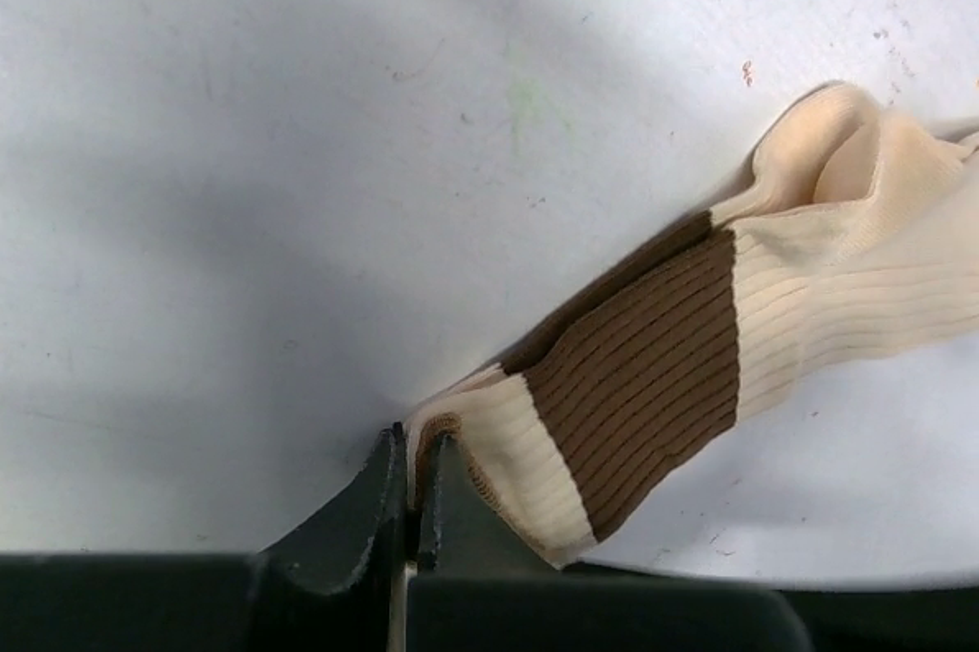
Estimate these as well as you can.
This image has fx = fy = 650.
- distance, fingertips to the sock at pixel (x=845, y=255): 0.131 metres
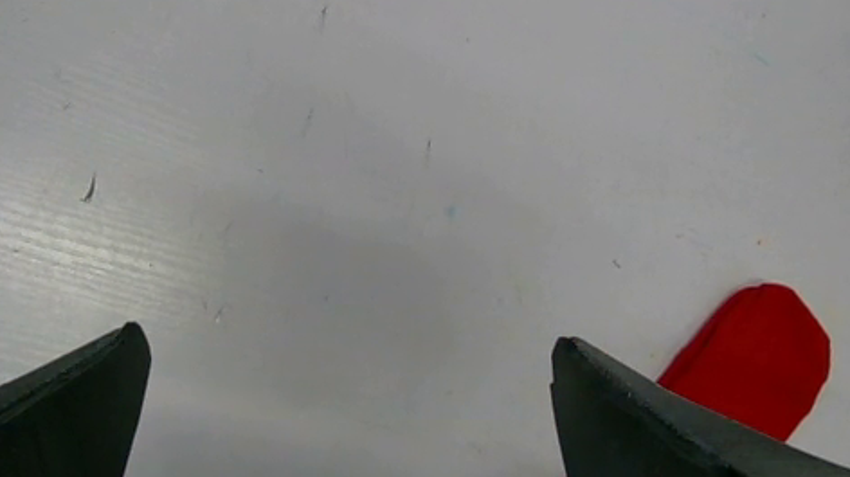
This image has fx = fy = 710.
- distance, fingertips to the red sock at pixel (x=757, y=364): 0.347 metres
